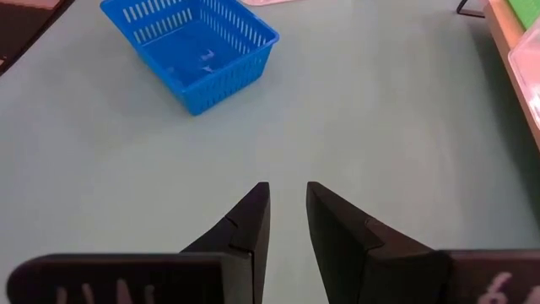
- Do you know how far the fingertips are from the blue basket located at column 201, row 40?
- 10.8 inches
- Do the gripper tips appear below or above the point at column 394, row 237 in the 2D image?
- above
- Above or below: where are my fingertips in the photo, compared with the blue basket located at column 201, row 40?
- below
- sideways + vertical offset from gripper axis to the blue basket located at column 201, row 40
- 3.5 inches left; 2.5 inches up
